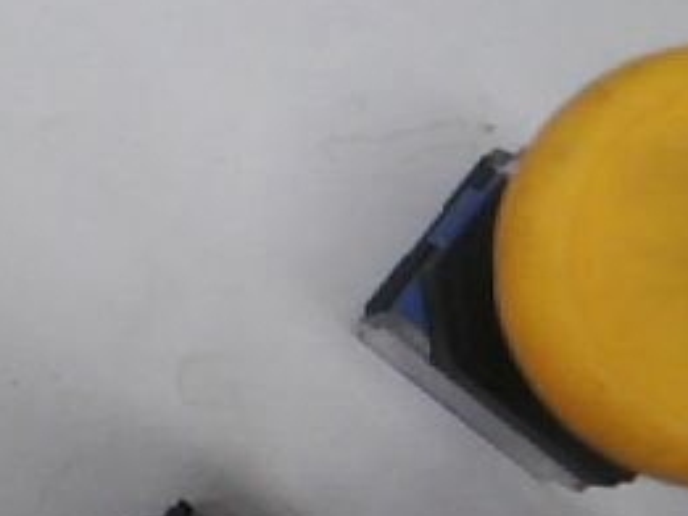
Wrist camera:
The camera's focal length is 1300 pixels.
1. Give the depth of the spot at 251,77 relative to the camera. In m, please. Reply in plain English.
It's 0.190 m away.
2. Is the camera closer to the spot at 225,225 than to the spot at 533,280? Answer yes or no.
No
3. please estimate depth for the spot at 27,167
In m, please. Reply in plain English.
The depth is 0.184 m.
4. How distant is the spot at 27,167 from the spot at 225,225, in m? Reply in plain English.
Somewhere around 0.029 m.
